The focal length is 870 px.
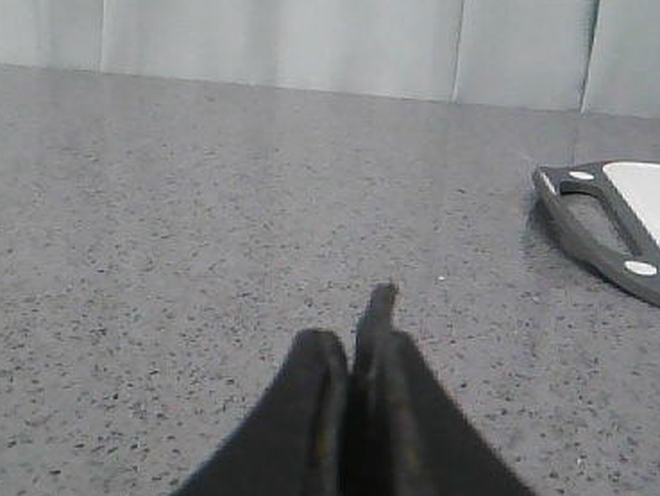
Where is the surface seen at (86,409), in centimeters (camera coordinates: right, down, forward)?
(-8.1, 5.3, 30.2)

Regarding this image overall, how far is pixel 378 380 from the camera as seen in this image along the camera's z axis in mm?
108

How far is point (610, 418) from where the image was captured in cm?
31.4

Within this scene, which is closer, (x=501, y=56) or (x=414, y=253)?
(x=414, y=253)

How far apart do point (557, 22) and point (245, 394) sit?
1.764 ft

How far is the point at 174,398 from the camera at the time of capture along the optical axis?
1.019ft

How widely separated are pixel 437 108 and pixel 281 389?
0.67 meters

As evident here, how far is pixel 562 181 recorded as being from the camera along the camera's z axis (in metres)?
0.54

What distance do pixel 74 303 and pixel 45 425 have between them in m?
0.09

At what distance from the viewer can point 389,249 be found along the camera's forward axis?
17.58 inches

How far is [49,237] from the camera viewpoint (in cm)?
43.4

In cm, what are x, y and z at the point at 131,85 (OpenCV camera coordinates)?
(-17.0, -14.0, 75.2)

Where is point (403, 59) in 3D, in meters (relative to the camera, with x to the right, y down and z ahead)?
(0.064, -0.165, 0.760)

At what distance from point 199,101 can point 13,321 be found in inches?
15.37

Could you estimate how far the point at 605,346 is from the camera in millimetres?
363

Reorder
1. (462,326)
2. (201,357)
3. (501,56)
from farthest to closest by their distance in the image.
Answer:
(501,56)
(462,326)
(201,357)

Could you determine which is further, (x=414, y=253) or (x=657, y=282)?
(x=414, y=253)

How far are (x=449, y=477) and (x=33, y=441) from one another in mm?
230

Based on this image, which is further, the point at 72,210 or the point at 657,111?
the point at 657,111

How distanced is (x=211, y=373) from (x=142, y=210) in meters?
0.17

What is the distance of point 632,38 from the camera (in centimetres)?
73.8

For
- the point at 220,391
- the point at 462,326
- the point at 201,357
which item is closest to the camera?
the point at 220,391

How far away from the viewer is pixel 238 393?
1.036 ft
